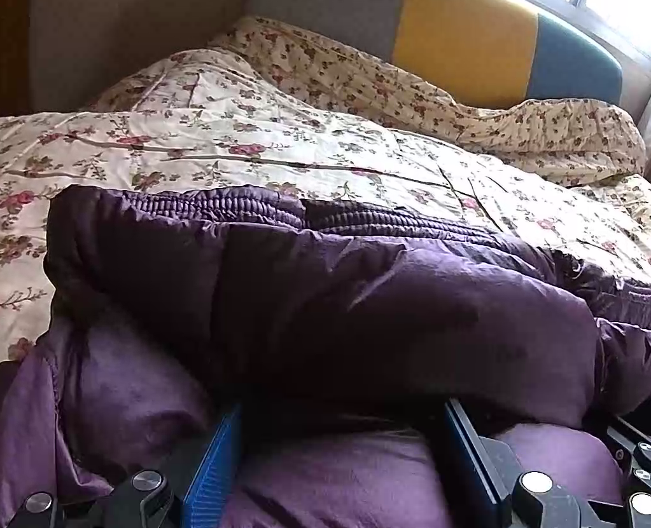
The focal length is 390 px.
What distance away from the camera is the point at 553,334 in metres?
0.120

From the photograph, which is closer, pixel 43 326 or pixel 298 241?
pixel 298 241

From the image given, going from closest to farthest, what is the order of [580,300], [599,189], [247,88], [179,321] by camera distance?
[179,321] → [580,300] → [247,88] → [599,189]

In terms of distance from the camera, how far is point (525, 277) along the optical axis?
0.421ft

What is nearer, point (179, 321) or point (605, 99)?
point (179, 321)

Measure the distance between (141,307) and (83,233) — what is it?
0.031 metres

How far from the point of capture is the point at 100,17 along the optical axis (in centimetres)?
95.7

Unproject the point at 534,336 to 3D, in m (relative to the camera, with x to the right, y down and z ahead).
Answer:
(0.069, 0.023, 0.116)

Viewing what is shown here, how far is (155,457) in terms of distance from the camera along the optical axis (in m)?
0.087

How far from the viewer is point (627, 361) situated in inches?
5.64

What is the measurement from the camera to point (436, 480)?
0.275ft

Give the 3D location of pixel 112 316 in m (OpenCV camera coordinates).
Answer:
(-0.066, 0.014, 0.108)

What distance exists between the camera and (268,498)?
80mm

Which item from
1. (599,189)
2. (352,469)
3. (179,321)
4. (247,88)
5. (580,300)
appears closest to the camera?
(352,469)

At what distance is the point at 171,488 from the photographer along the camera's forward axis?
0.066 m

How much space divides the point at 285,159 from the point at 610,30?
1552mm

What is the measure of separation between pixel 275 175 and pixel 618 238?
0.421 meters

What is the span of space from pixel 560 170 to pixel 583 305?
0.990m

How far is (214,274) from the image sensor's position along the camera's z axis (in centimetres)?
10.9

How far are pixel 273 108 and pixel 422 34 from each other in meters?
0.513

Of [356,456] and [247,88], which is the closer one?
[356,456]

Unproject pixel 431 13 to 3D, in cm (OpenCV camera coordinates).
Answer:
(25.1, -63.8, 81.9)

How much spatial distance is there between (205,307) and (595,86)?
4.291ft
